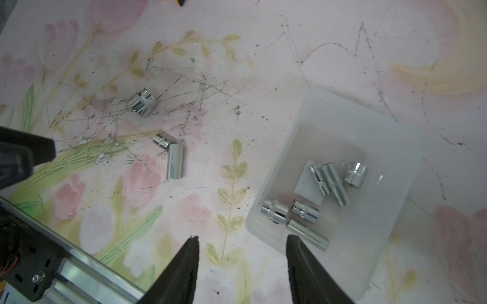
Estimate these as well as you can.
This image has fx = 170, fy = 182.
**Align with the larger socket at (142, 102): left or right?**
left

**how much do we shift the wrist sideways to center the fingers on the storage box at (368, 126)**
right by 16.5 cm

**Would moving the gripper 10 cm in its pointing direction leave it still before the storage box at (368, 126)? Return a boolean.**
true

**How far in front of the end effector tip, along its axis, is the larger socket at (142, 102)?**
18.3 cm

